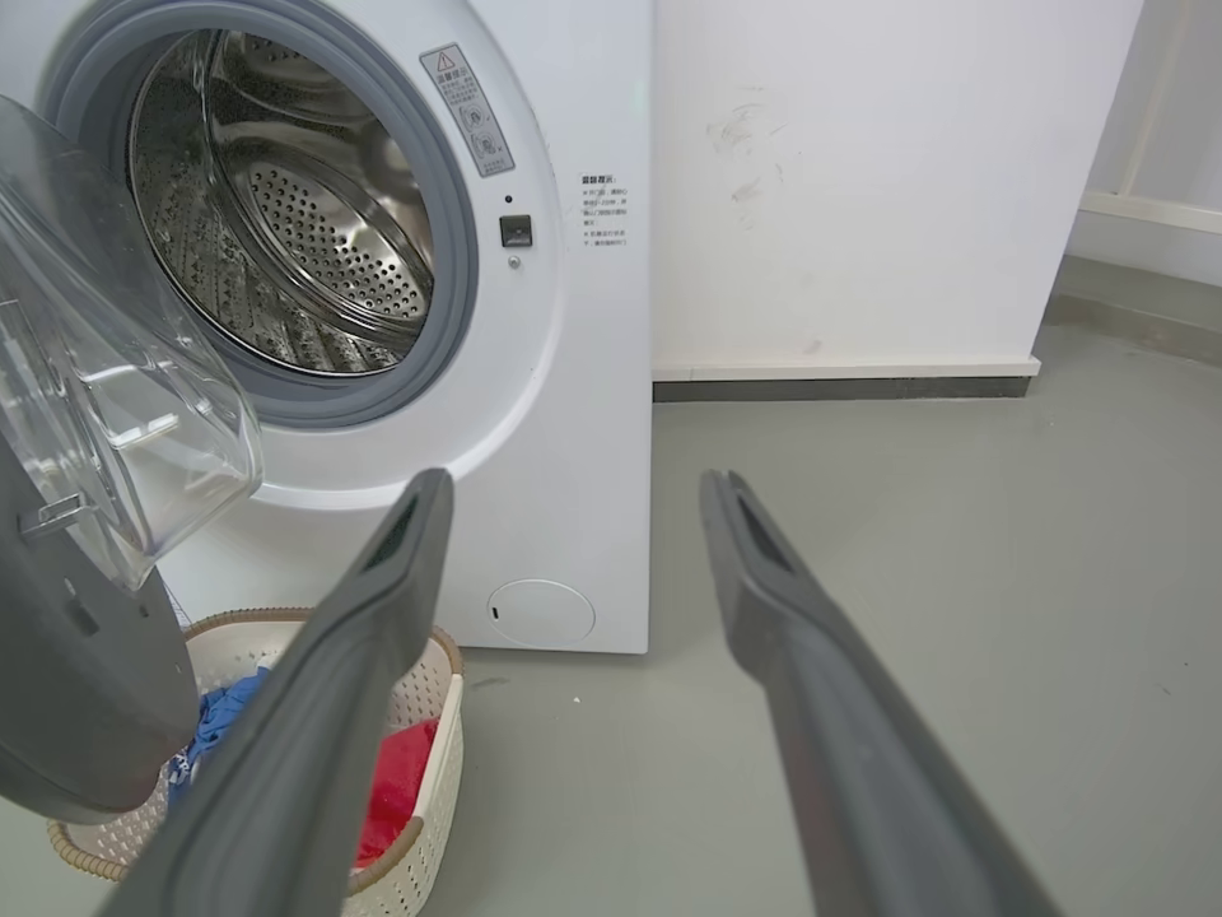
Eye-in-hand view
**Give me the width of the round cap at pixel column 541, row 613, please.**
approximately 112 mm

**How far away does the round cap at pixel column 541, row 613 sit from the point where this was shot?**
approximately 661 mm

